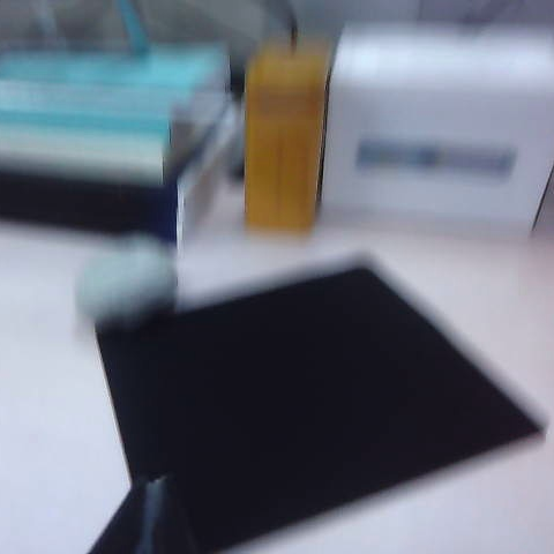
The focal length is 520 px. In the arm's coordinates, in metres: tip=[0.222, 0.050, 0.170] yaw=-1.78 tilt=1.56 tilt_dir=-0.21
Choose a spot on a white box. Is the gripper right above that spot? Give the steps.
White box: at (444, 126)
Spot straight below the gripper: below the picture
Gap right in the picture ≈ 0.189 m
Gap up in the picture ≈ 0.351 m
Picture right, in the arm's axes = (cos(yaw), sin(yaw)) = (cos(-1.78), sin(-1.78)) = (-0.208, -0.978)
Picture up, in the arm's axes = (-sin(yaw), cos(yaw)) = (0.978, -0.208)
Move = gap right · picture right + gap up · picture up = 0.189 · (-0.208, -0.978) + 0.351 · (0.978, -0.208) = (0.304, -0.258) m
New position = tip + move = (0.222, 0.050) + (0.304, -0.258) = (0.526, -0.208) m
Distance to move = √(0.304² + (-0.258)²) = 0.399 m
Lined up (within 0.02 m)? 0.399 ≥ 0.02, so no
